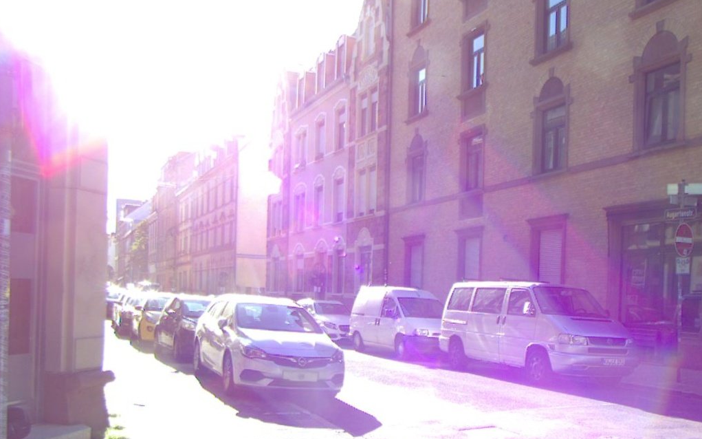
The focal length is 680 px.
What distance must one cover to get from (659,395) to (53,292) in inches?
349

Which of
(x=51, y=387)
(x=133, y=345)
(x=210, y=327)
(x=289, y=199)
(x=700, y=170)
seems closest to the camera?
(x=51, y=387)

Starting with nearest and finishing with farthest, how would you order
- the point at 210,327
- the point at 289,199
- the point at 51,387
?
1. the point at 51,387
2. the point at 210,327
3. the point at 289,199

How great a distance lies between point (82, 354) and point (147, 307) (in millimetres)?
13000

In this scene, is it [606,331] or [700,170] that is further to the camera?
[700,170]

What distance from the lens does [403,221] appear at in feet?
87.7

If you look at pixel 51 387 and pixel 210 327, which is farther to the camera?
pixel 210 327

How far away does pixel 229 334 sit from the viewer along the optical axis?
10.1 m

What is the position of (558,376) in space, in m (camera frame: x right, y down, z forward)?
(4.09, 2.97, 12.96)

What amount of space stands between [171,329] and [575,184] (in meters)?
10.8

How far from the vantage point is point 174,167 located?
79.3 metres

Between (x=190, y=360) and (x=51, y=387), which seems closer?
(x=51, y=387)

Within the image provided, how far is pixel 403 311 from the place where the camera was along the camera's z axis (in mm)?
17371

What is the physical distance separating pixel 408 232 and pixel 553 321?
47.2ft

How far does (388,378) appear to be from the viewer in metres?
12.2

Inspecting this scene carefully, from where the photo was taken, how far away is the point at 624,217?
53.9 feet

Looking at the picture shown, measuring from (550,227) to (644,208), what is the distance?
3.67 m

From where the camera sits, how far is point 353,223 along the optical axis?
31.0m

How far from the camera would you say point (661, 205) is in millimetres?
12679

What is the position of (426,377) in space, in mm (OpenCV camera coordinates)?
(1383, 2787, 12201)

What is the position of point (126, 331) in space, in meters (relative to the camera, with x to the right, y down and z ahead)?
(-7.63, 3.67, 23.08)

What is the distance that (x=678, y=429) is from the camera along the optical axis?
7.66 metres

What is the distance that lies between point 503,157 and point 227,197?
36.5 meters
